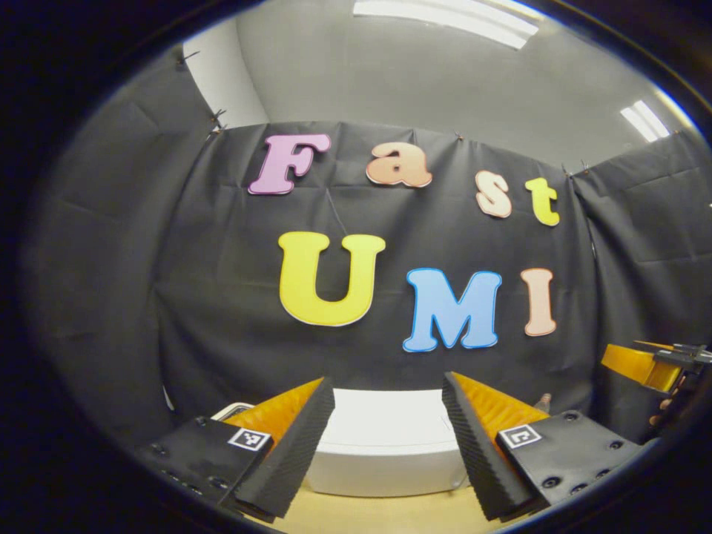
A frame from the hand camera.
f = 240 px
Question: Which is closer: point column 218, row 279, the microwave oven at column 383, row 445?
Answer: the microwave oven at column 383, row 445

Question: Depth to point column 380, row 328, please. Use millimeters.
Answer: 718 mm

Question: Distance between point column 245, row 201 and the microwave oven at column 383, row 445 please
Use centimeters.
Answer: 91.7 cm

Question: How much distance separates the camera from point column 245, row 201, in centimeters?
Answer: 78.8 cm

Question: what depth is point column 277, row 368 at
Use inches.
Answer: 25.8 in

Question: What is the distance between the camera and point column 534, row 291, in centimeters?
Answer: 73.3 cm

